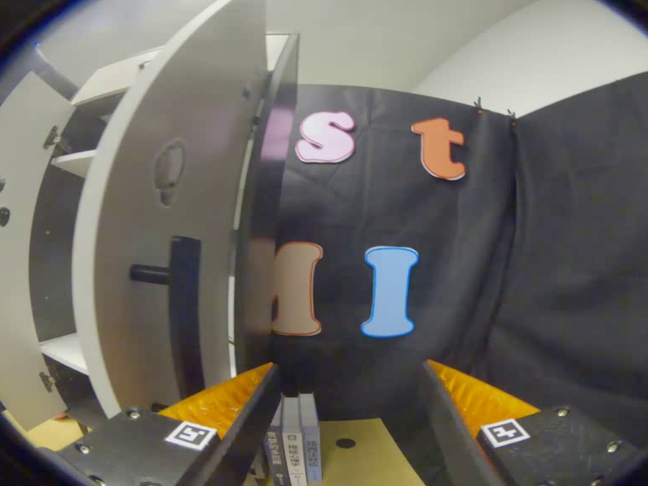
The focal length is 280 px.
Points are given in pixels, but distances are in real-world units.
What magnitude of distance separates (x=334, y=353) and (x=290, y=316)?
0.630ft

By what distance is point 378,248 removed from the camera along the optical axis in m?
0.788

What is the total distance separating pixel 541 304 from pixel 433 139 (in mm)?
704

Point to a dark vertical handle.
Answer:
(183, 309)

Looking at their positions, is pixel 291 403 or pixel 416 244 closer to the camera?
pixel 291 403

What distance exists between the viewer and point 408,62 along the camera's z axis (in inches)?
58.63

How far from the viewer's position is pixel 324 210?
0.805 m

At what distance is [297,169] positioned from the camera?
2.678 ft

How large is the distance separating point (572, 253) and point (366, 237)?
63.4 centimetres

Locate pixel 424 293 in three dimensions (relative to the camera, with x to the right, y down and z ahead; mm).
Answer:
(311, 178, 787)

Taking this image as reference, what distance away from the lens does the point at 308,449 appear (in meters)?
0.398

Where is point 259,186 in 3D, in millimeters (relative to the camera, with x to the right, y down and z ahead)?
(-92, -91, 371)

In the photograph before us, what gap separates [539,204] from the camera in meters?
0.671

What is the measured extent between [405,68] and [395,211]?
1612mm

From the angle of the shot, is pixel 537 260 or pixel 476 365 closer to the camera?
pixel 537 260

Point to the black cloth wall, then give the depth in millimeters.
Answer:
(567, 284), 526 millimeters

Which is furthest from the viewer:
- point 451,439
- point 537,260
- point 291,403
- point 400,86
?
point 400,86

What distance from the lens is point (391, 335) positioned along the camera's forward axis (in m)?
0.771

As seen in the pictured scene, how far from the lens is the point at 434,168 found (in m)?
0.799
